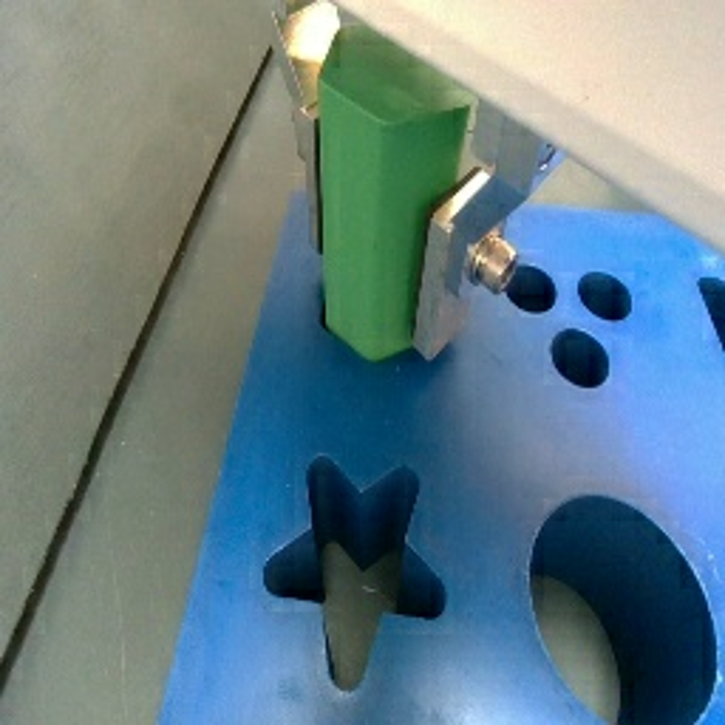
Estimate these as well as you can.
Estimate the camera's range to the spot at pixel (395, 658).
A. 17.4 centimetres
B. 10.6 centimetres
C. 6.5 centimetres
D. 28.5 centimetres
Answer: B
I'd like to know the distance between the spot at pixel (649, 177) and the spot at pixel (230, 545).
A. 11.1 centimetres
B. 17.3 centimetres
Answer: A
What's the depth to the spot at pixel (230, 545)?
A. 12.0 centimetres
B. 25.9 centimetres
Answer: A
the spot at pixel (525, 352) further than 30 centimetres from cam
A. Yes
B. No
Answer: B
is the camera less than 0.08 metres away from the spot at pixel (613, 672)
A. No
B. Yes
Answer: A
